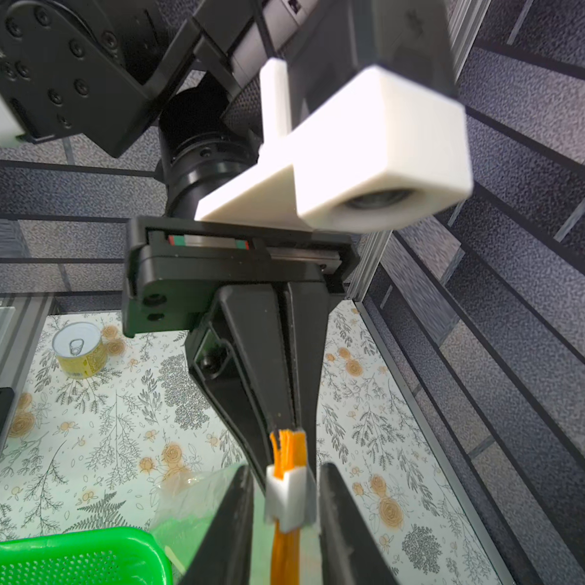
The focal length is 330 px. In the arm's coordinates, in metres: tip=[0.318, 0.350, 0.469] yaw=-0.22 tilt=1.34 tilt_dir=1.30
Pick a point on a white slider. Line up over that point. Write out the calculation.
White slider: at (285, 498)
Spot straight below the gripper: (277, 494)
Error right in the image ~ 0.002 m
Error up in the image ~ -0.001 m
Image right, in the arm's axes = (cos(yaw), sin(yaw)) = (cos(-0.22), sin(-0.22)) = (0.976, -0.218)
Image up, in the arm's axes = (-sin(yaw), cos(yaw)) = (0.218, 0.976)
Move = error right * image right + error up * image up = 0.002 * (0.976, -0.218) + (-0.001) * (0.218, 0.976) = (0.002, -0.001) m
Target = tip + move = (0.318, 0.350) + (0.002, -0.001) = (0.320, 0.349) m
Length of the move = sqrt(0.002**2 + (-0.001)**2) = 0.002 m
Lined up to begin with (within 0.02 m)? 0.002 < 0.02, so yes
